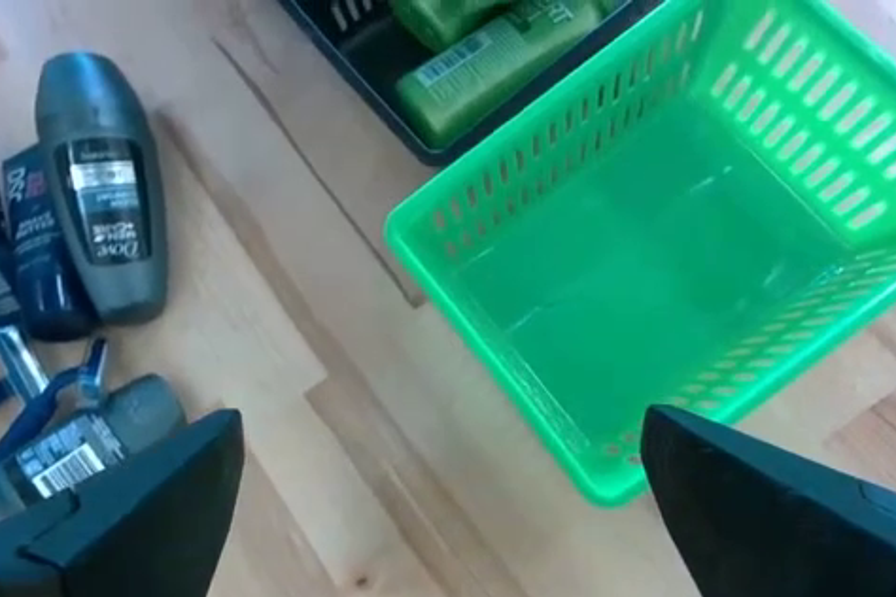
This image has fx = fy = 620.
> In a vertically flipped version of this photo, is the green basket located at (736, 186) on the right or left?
Right
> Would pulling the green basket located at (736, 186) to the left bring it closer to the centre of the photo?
Yes
